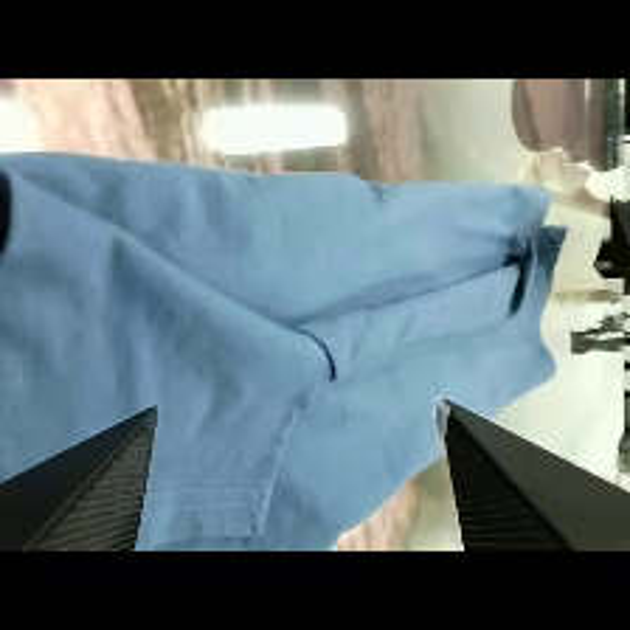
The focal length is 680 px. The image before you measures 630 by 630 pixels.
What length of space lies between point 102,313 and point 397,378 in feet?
0.792

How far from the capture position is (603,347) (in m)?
0.967

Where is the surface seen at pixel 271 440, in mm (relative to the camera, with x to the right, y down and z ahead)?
(-10, 53, 313)

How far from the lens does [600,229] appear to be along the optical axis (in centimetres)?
93.7

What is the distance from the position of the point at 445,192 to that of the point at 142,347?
30.6 cm

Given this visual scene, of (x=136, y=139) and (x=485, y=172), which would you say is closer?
(x=136, y=139)

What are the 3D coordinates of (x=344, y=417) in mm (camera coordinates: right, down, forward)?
(29, 53, 389)

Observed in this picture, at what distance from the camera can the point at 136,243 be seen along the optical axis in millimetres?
251

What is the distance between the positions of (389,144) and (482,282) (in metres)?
0.142

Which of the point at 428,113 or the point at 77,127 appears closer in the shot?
the point at 77,127

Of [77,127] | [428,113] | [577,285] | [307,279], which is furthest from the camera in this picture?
[577,285]

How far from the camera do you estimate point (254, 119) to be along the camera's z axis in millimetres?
331

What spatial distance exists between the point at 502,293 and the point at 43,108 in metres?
0.414

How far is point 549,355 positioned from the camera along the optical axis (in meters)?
0.671

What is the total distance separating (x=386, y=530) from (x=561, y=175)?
512 mm

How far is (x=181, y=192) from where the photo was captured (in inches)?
10.86

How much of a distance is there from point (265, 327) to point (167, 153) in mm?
85

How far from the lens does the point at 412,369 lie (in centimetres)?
45.7

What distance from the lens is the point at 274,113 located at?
343 millimetres

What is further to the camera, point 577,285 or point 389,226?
point 577,285

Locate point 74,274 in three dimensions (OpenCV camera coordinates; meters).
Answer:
(-0.075, -0.018, 0.233)

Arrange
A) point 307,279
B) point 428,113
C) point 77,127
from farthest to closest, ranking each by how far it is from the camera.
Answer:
point 428,113
point 307,279
point 77,127

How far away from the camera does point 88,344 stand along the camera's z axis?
0.243m
